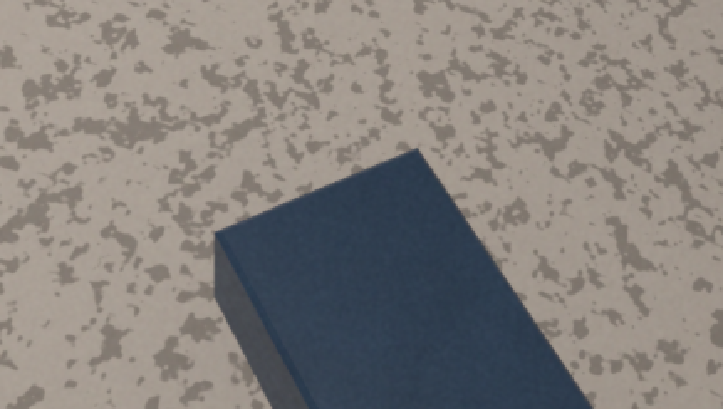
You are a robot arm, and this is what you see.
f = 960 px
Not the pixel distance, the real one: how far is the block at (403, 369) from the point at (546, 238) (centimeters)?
6.8 cm
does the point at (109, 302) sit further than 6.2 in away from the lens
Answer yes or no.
yes
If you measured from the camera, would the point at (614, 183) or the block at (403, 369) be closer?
the block at (403, 369)
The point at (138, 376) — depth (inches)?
7.6 in
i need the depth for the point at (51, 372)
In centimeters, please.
19.1 cm
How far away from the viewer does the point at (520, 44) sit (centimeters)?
25.0 cm
